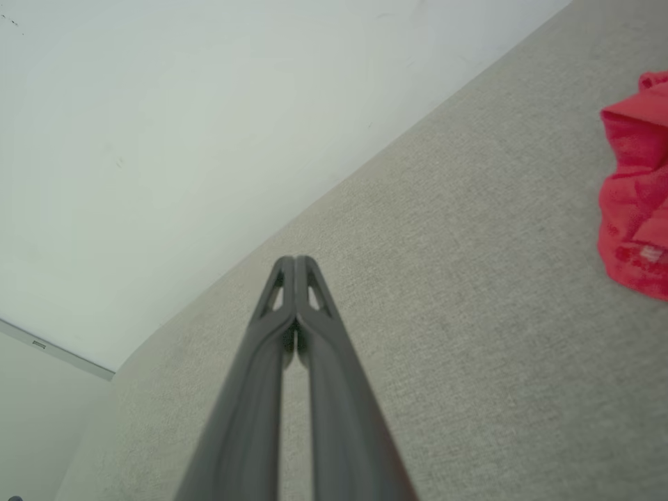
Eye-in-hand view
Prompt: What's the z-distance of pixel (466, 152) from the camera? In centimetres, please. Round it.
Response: 31

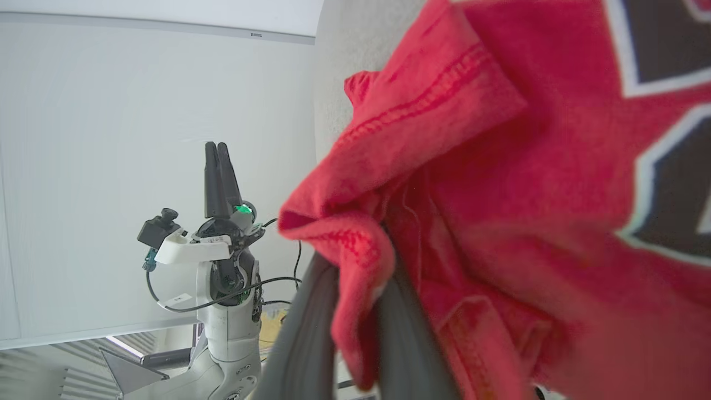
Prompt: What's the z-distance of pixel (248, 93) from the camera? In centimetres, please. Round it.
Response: 82

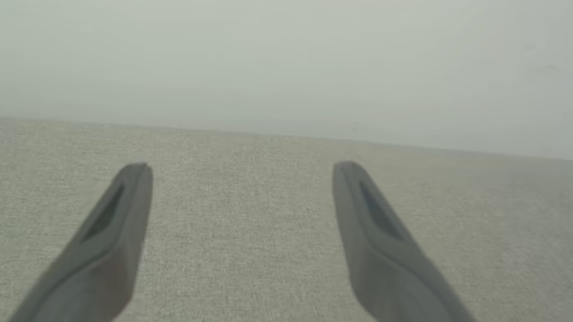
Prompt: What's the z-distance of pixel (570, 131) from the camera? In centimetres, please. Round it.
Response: 77

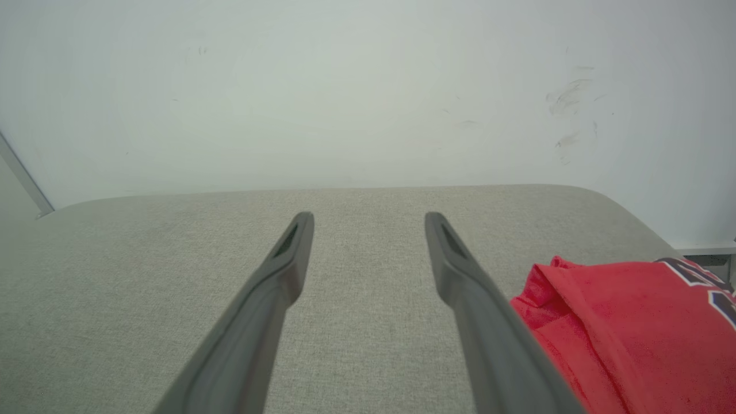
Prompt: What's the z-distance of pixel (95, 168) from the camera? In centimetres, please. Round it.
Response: 75

